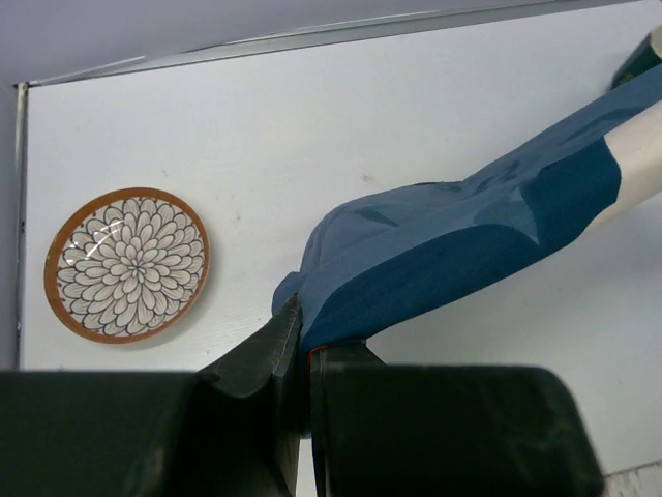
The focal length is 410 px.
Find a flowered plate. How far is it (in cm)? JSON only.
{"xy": [127, 261], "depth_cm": 53.4}
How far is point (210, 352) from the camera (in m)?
0.50
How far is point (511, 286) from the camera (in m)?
0.54
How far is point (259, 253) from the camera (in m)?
0.55
